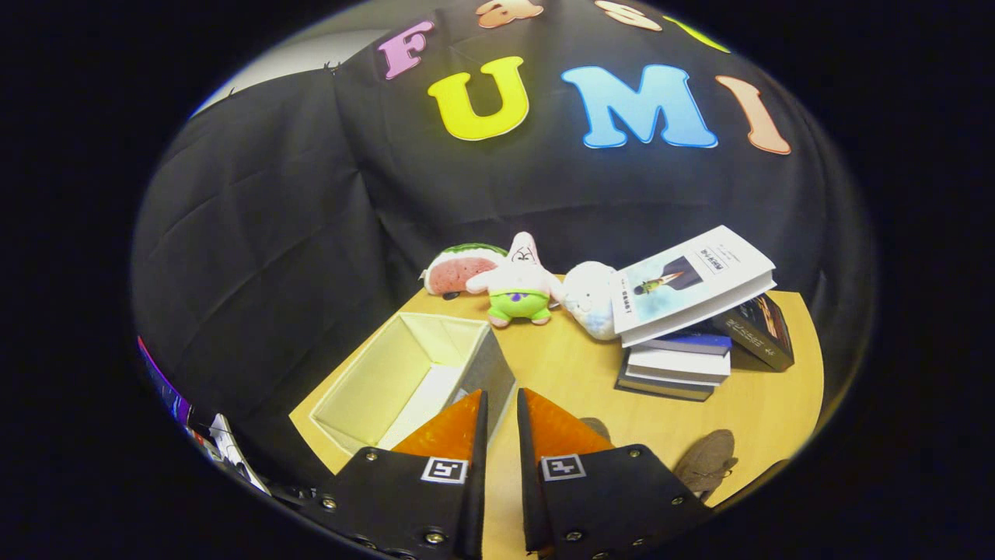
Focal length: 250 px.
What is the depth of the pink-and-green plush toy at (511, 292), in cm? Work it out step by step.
Physical size ~ 16.2 cm
Opposite edges: (488, 311), (544, 268)
Size in the image = sqrt((544 - 488)**2 + (311 - 268)**2) = 71 px
Depth = focal length * physical size / size in the image = 250 * 16.2 / 71 = 57.0 cm
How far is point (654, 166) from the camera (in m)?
0.490
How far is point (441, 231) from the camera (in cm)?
89.4
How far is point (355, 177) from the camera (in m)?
0.903
